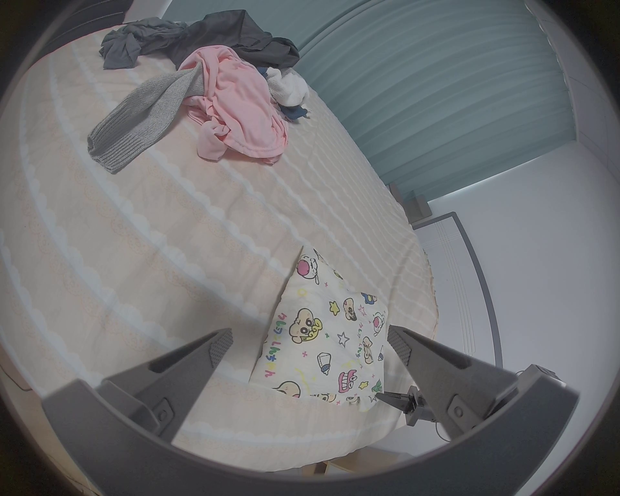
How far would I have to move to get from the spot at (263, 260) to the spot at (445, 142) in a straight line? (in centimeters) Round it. 169 cm
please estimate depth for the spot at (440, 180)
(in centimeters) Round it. 129 cm
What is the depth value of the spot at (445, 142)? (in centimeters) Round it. 100 cm
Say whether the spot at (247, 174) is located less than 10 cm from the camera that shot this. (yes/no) no
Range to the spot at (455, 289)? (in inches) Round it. 34 in
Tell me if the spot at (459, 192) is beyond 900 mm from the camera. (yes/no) yes
